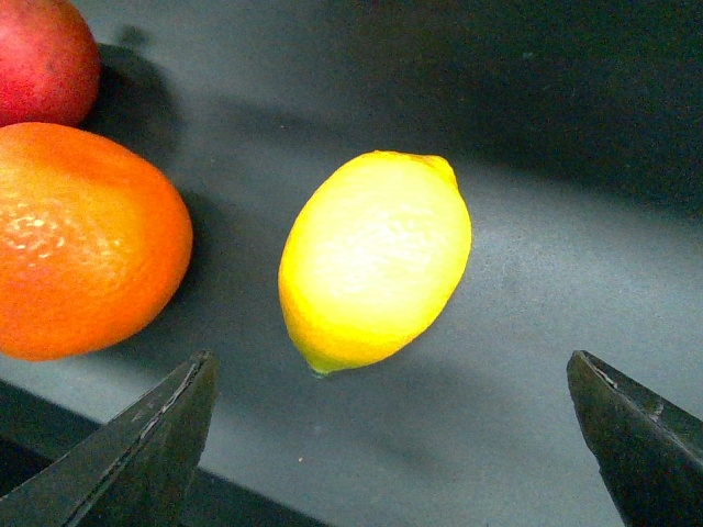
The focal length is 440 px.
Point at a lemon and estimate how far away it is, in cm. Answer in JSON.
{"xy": [375, 258], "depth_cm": 13.4}
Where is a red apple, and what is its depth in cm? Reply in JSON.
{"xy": [49, 59], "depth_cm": 18.8}
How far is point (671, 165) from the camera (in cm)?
18.5
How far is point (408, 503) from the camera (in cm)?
18.7
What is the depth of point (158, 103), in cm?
23.1
